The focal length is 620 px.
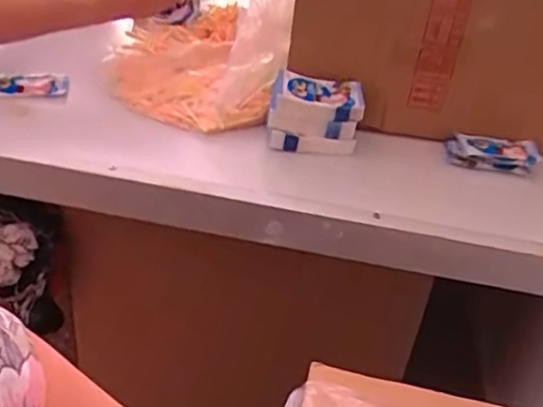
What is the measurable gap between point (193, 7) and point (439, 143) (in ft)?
1.510

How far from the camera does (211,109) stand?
0.743 metres

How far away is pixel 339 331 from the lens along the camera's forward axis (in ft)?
2.409

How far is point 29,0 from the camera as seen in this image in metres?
0.787

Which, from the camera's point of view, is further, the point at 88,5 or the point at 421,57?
the point at 88,5

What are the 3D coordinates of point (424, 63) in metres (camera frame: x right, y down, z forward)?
(0.173, -0.159, 0.697)

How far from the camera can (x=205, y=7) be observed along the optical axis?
1003mm

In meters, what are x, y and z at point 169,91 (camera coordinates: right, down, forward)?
(-0.130, -0.143, 0.796)

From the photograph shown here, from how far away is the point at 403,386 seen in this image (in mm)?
472

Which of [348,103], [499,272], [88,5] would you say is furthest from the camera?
[88,5]

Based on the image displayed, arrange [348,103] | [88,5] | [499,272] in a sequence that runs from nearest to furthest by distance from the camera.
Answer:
[499,272]
[348,103]
[88,5]

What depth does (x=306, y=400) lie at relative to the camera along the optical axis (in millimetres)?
437

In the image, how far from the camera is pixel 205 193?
649 mm

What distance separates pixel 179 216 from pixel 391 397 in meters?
0.311

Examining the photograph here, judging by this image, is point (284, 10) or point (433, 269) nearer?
point (433, 269)

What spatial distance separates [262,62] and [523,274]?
0.377 m

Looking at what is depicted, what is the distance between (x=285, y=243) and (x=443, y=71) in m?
0.272

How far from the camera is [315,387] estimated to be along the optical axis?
452 mm

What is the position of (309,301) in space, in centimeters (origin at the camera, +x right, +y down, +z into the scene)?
(4.4, 11.4, 72.4)

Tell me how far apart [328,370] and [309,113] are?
1.056ft

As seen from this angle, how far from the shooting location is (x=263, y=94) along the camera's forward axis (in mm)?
745

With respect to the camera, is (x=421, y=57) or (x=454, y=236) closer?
(x=454, y=236)

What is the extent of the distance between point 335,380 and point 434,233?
0.232 m
